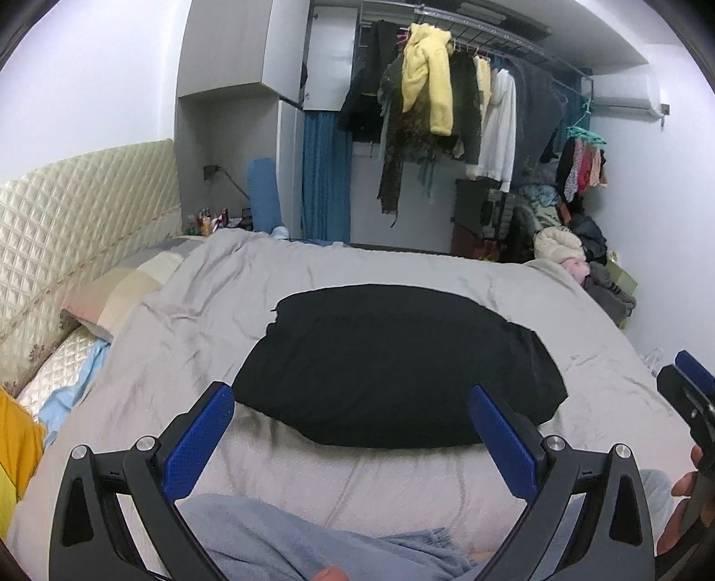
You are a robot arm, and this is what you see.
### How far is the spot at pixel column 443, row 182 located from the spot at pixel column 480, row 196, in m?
0.508 m.

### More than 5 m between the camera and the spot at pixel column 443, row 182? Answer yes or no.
No.

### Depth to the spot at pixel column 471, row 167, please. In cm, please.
133.7 cm.

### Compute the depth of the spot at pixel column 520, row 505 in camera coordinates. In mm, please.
284 mm.

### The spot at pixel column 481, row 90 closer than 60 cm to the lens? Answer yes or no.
No.

